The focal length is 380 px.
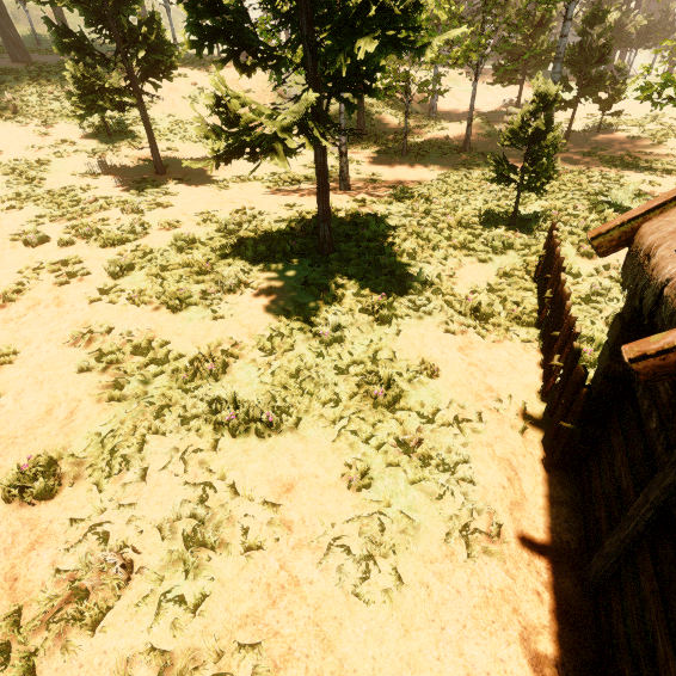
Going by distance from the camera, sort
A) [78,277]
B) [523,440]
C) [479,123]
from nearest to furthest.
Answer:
[523,440] → [78,277] → [479,123]

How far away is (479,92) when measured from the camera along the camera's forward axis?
1529 inches

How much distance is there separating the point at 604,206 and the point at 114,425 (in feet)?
44.9

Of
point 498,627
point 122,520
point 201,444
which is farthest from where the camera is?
point 201,444

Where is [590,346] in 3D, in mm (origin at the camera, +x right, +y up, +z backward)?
(4566, -173, -6827)

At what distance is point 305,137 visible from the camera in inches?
237

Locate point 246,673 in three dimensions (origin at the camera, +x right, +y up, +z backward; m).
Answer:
(-0.84, -3.09, -3.42)

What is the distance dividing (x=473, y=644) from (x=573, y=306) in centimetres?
702

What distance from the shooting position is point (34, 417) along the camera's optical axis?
584 cm

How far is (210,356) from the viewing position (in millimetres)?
6434

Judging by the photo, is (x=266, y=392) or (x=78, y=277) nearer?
(x=266, y=392)

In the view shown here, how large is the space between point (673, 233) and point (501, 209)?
10.5 meters

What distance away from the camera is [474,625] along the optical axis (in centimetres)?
377

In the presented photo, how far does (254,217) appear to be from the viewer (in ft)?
36.0

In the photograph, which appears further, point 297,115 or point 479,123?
point 479,123

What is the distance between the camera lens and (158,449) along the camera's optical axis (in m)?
5.22

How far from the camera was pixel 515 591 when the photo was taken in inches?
159

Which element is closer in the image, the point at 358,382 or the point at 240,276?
the point at 358,382

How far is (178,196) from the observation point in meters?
13.9

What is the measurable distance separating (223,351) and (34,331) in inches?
161

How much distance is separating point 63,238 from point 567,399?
1224 cm

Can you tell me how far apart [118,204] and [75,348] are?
789 centimetres

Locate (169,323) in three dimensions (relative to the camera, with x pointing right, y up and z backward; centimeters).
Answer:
(-328, 28, -751)
